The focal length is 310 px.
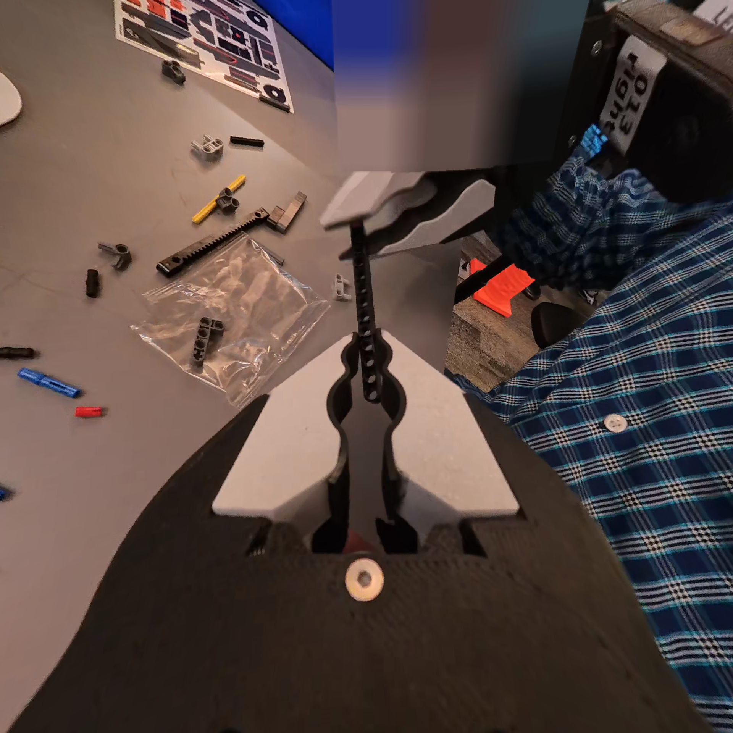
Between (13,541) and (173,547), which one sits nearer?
(173,547)

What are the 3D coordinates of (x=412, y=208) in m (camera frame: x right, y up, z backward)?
(0.027, 0.094, -0.182)

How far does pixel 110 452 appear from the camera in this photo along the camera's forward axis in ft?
0.513

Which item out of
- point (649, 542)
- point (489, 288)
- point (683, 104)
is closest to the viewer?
point (683, 104)

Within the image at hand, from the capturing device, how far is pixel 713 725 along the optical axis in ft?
0.400

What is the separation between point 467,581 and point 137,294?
225mm

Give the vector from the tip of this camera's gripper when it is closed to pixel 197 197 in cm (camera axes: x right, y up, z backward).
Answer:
(-12.9, 11.4, -8.4)

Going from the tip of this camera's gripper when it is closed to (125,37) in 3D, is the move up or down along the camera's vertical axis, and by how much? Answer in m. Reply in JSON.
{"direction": "up", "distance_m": 0.255}

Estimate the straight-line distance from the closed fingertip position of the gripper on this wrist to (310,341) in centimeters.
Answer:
10.0

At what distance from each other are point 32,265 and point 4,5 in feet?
0.683

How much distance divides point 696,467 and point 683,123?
155 millimetres

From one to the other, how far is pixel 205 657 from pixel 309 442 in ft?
0.139

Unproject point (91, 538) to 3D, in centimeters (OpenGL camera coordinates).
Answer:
(-12.7, -8.0, -14.2)

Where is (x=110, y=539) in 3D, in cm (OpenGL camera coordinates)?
(-12.1, -8.2, -14.5)

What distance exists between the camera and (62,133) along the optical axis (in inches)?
7.89

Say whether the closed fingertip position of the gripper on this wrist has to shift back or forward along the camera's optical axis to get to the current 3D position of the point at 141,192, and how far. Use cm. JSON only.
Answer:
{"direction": "forward", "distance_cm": 6.2}

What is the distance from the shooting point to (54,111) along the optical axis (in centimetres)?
20.3

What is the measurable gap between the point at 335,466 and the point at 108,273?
0.203m

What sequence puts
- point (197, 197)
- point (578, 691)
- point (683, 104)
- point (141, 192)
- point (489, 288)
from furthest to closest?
1. point (489, 288)
2. point (197, 197)
3. point (141, 192)
4. point (683, 104)
5. point (578, 691)

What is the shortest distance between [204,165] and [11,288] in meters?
0.161

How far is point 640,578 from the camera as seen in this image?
150 mm

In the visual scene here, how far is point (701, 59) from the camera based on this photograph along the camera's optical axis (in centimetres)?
11.7

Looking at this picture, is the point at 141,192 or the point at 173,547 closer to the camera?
the point at 173,547

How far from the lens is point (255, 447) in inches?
3.04

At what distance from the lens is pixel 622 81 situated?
0.484 ft

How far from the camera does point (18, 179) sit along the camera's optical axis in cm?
17.9

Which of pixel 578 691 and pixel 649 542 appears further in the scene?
pixel 649 542
